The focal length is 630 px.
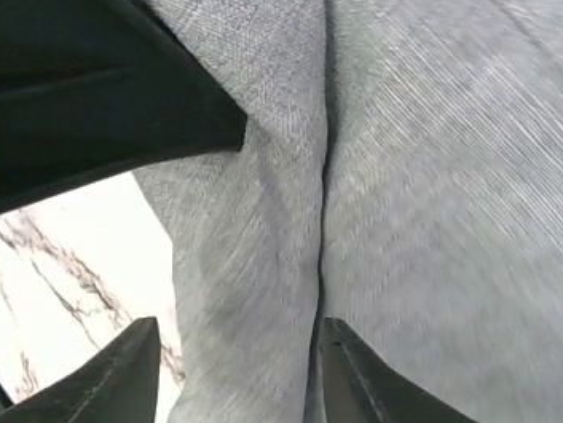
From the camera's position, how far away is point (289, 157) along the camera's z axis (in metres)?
0.167

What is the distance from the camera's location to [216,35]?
0.477 feet

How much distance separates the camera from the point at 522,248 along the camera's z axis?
158 mm

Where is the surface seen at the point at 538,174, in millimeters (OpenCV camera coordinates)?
(61, -9, 152)

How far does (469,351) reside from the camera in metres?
0.172

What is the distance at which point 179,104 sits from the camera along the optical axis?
0.152m

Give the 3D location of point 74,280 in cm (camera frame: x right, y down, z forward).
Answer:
(-8.3, 2.8, 24.7)

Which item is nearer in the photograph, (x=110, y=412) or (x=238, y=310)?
(x=110, y=412)

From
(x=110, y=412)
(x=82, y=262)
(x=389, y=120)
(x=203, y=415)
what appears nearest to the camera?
(x=110, y=412)

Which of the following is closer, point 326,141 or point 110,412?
point 110,412

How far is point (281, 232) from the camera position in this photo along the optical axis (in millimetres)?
173

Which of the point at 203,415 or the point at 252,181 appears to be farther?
the point at 203,415

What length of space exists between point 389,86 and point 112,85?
70 mm

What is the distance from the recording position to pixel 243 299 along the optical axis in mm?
177

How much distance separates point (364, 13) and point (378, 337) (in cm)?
9.1

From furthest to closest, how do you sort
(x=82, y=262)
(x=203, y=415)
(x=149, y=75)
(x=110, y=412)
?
(x=82, y=262)
(x=203, y=415)
(x=149, y=75)
(x=110, y=412)

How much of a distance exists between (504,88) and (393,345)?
7.8 cm

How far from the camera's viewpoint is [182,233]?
18.4 centimetres

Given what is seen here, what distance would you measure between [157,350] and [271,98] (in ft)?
0.219

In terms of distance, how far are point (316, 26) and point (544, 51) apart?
5.3 cm

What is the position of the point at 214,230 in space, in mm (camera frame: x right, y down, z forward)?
(-19, 6, 176)

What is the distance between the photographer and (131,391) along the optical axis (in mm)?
113

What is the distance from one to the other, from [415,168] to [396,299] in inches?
1.52
